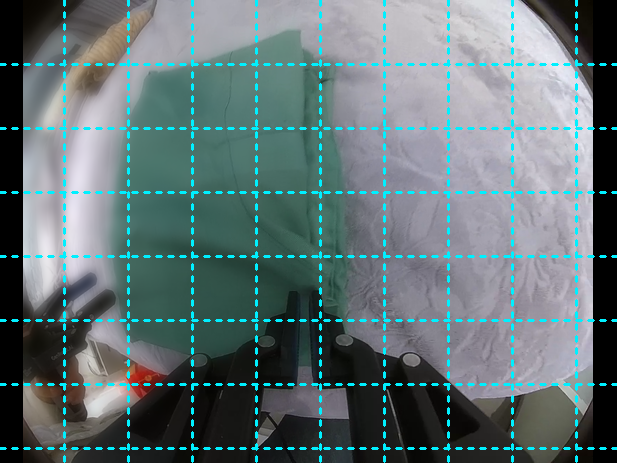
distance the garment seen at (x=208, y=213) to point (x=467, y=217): 8 in.
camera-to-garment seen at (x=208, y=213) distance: 6 in.
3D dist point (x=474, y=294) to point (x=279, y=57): 10 in.
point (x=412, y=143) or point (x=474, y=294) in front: Point (x=474, y=294).
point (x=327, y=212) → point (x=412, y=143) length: 4 in.
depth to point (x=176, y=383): 2 in.
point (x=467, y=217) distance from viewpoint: 5 in.
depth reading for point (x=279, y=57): 5 in.
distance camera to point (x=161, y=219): 6 in.
